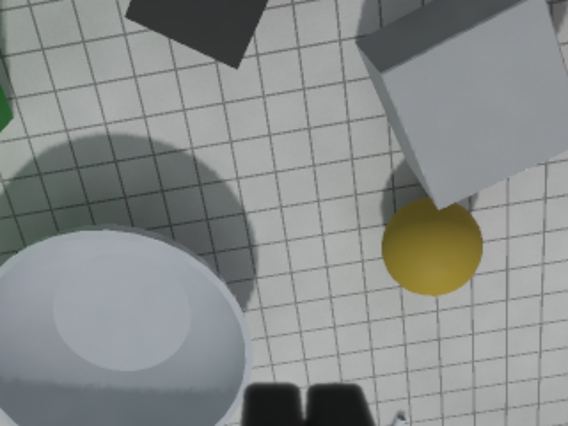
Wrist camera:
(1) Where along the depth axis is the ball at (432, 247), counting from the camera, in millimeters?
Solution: Depth: 279 millimeters.
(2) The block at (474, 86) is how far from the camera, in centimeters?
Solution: Close to 24.0 centimeters.
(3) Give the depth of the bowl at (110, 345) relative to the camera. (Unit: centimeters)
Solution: Approximately 32.5 centimeters.
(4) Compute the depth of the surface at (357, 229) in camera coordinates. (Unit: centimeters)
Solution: Roughly 31.6 centimeters.
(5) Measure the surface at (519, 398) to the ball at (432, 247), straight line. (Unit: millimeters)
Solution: Around 126 millimeters, point to point.
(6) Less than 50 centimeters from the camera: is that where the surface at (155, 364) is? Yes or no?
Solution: yes
